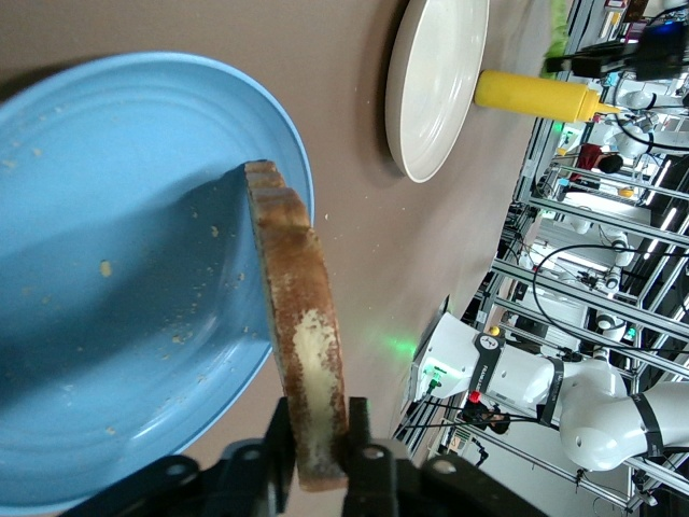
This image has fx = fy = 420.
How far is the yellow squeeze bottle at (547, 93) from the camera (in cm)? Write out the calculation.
Real size ≈ 4.3 cm
Endpoints: (544, 117), (550, 80)
Apparent size = √((550 − 544)² + (117 − 80)²) = 37 px
Distance from the camera = focal length × real size / apparent size = 420 × 4.3 / 37 = 48.8 cm
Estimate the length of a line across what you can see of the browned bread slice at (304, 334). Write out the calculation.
Real size ≈ 13.1 cm
Endpoints: (278, 172), (330, 488)
Apparent size = √((330 − 278)² + (488 − 172)²) = 320 px
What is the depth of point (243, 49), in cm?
20.5
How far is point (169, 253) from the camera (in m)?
0.20
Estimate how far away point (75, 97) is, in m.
0.14
